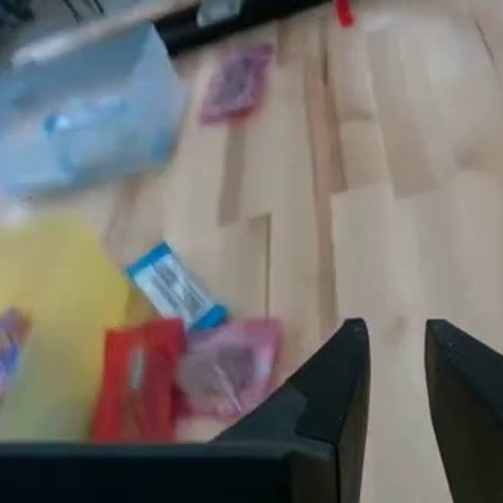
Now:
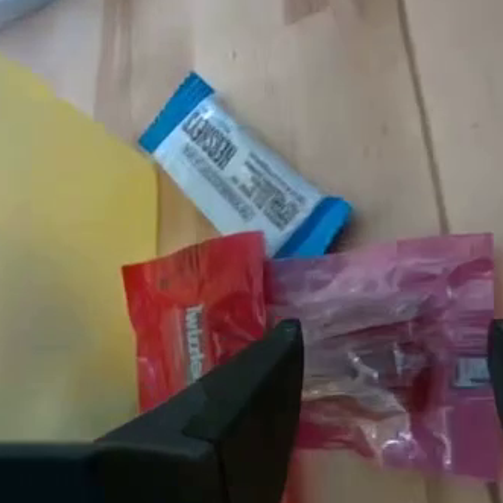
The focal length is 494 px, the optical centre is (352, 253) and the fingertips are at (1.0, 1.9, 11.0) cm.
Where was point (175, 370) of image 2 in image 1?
[126, 384]
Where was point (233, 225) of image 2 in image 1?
[170, 314]
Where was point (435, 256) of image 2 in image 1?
[256, 328]
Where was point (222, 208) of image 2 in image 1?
[165, 306]
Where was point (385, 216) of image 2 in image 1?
[241, 314]
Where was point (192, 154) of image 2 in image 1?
[155, 279]
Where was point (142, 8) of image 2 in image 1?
[140, 202]
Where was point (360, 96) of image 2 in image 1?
[243, 264]
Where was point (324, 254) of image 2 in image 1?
[211, 327]
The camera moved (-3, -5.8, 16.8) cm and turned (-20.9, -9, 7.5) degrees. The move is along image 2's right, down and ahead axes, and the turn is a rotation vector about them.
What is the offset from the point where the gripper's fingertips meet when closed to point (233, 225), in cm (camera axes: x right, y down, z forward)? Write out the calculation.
In image 1: (170, 314)
Lens distortion: small
Corrected for the turn = (170, 314) rotated by (20.9, 9, -7.5) degrees = (250, 151)
Shift in y = 151 - 225 = -74 px
Pixels from centre = 151 - 253 = -102 px
Depth = (focal length × move down - pixels from centre × move ahead) / shift = (494 × (-5.8) - (-102) × 16.8) / (-74) = (-2865.2 - (-1713.6)) / (-74) = -1151.6 / (-74) = 15.6 cm
Right of the camera = (x - centre x) × depth / focal length = (233 - 352) × 15.6 / 494 = -3.8 cm
Down from the camera = (y - centre y) × depth / focal length = (225 - 253) × 15.6 / 494 = -0.9 cm
Offset = (right, down, depth) - fingertips = (-3.8, -0.9, 15.6) - (1.0, 1.9, 11.0) = (-4.8, -2.8, 4.6) cm
Between the fingers? no
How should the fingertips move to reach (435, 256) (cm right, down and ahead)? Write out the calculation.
In image 1: (256, 328)
Lens distortion: small
Corrected for the turn = (256, 328) rotated by (20.9, 9, -7.5) degrees = (334, 153)
Shift in y = 153 - 256 = -103 px
Pixels from centre = 153 - 253 = -100 px
Depth = (focal length × move down - pixels from centre × move ahead) / shift = (494 × (-5.8) - (-100) × 16.8) / (-103) = (-2865.2 - (-1680)) / (-103) = -1185.2 / (-103) = 11.5 cm
Right of the camera = (x - centre x) × depth / focal length = (435 - 352) × 11.5 / 494 = 1.9 cm
Down from the camera = (y - centre y) × depth / focal length = (256 - 253) × 11.5 / 494 = 0.1 cm
Offset = (right, down, depth) - fingertips = (1.9, 0.1, 11.5) - (1.0, 1.9, 11.0) = (0.9, -1.8, 0.5) cm
Between the fingers? maybe
